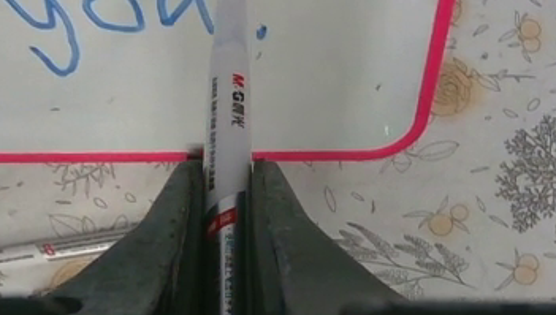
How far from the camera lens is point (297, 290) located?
0.083 meters

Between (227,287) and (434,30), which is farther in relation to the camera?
(434,30)

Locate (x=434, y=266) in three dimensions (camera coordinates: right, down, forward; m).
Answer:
(0.076, 0.053, 0.349)

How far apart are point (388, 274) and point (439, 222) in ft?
0.118

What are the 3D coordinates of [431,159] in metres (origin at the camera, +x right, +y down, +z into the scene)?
(0.075, 0.000, 0.347)

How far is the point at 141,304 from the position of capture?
7.6cm

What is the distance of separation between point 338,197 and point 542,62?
0.399 ft

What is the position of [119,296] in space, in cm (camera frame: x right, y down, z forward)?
(-1.8, 1.6, 7.9)

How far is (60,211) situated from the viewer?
1.125 feet

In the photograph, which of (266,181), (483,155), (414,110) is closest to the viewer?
(266,181)

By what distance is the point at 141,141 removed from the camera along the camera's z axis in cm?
31.1

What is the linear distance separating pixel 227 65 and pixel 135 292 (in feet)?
0.282

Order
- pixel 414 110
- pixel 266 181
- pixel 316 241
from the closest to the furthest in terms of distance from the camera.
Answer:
pixel 316 241, pixel 266 181, pixel 414 110

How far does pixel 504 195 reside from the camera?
349 millimetres

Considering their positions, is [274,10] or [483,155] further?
[483,155]

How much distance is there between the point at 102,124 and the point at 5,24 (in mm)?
64

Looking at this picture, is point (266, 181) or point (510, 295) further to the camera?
point (510, 295)

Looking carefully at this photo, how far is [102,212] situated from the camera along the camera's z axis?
344 millimetres

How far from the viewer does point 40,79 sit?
0.921 ft

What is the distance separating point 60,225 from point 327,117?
0.481 ft

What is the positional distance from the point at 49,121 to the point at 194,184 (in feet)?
0.636

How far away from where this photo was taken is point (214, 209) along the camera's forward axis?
4.87 inches

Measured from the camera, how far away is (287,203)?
119 millimetres
